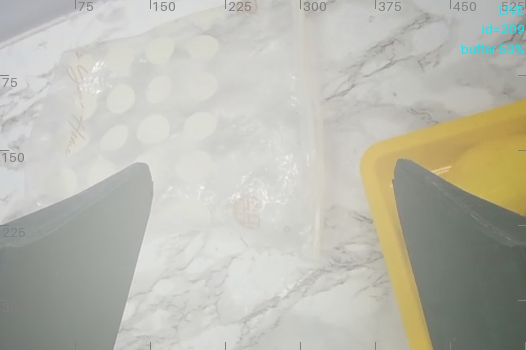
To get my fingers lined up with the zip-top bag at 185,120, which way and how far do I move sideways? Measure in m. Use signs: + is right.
-0.082
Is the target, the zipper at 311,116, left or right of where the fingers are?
right
